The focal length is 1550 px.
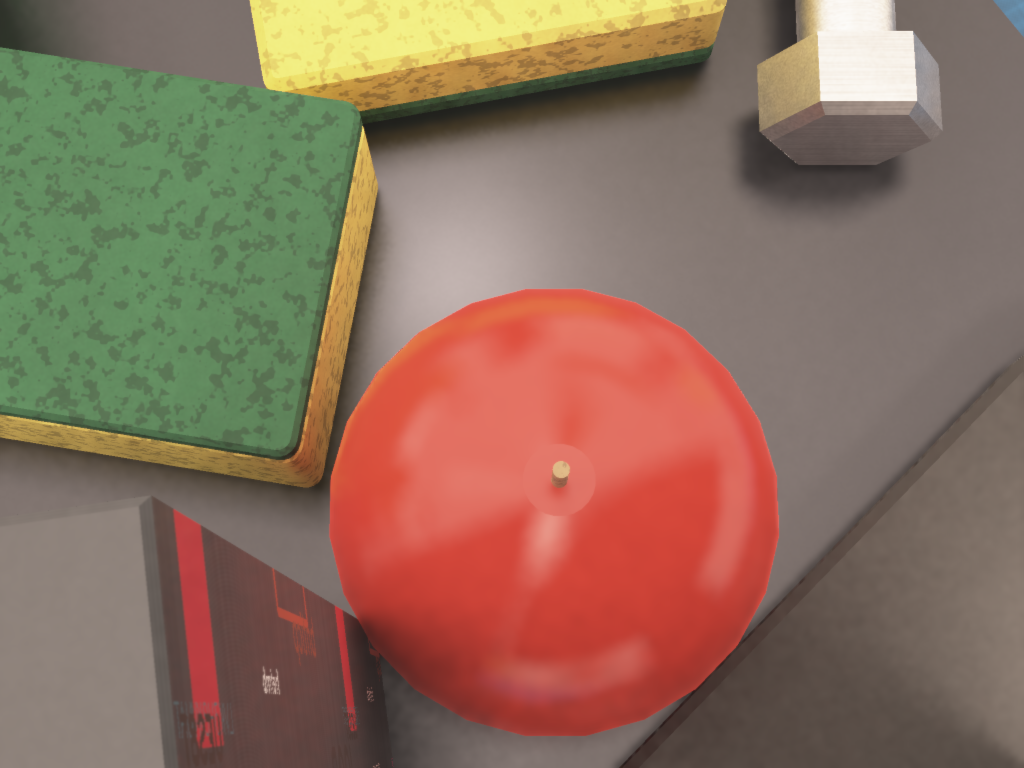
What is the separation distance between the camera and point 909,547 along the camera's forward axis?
0.962ft

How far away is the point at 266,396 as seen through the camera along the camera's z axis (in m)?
0.268

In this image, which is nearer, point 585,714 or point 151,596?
point 151,596

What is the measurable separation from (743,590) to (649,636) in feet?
0.064

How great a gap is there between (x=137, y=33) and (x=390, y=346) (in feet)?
0.285

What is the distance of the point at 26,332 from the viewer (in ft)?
0.888

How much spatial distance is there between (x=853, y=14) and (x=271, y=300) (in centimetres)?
12.5

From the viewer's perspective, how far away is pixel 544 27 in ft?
0.977

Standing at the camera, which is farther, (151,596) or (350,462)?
(350,462)

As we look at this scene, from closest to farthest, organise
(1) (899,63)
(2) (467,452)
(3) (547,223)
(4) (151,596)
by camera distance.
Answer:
(4) (151,596), (2) (467,452), (1) (899,63), (3) (547,223)

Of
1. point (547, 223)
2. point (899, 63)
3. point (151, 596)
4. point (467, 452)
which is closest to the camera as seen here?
point (151, 596)

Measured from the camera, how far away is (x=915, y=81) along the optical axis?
0.290m

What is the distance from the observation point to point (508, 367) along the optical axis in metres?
0.242

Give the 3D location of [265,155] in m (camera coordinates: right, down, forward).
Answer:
(-0.044, -0.041, 0.277)

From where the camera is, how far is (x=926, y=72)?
29.8 cm

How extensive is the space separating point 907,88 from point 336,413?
126 millimetres

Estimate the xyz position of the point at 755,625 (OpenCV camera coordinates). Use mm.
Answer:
(47, 47, 300)

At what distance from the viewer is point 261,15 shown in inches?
11.75

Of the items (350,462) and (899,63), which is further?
(899,63)

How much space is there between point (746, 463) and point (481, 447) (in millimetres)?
44

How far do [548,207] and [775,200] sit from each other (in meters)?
0.047

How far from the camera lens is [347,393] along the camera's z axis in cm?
31.0

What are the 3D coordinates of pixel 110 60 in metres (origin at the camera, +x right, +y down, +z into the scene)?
(-0.084, -0.068, 0.325)
